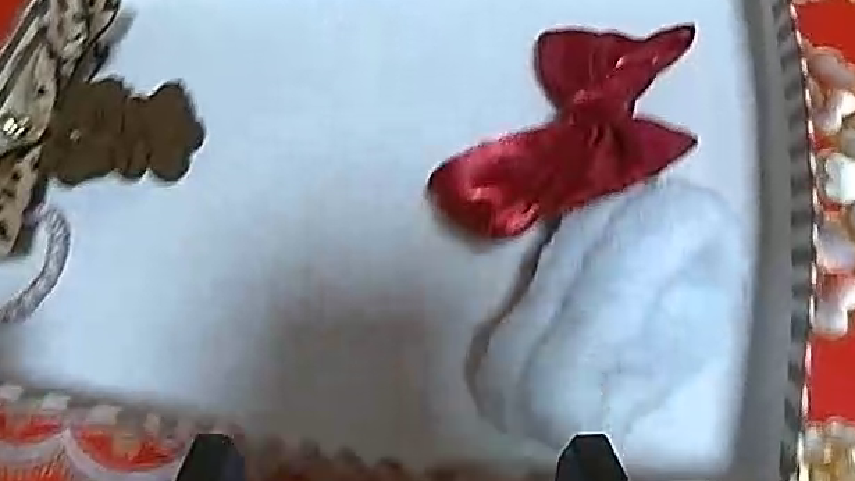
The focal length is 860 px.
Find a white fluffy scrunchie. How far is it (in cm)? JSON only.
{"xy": [637, 299], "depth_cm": 20.9}
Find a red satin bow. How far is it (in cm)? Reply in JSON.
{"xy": [598, 149], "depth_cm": 25.0}
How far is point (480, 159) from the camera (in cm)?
27.2
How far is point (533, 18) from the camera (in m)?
0.329
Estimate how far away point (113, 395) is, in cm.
28.7
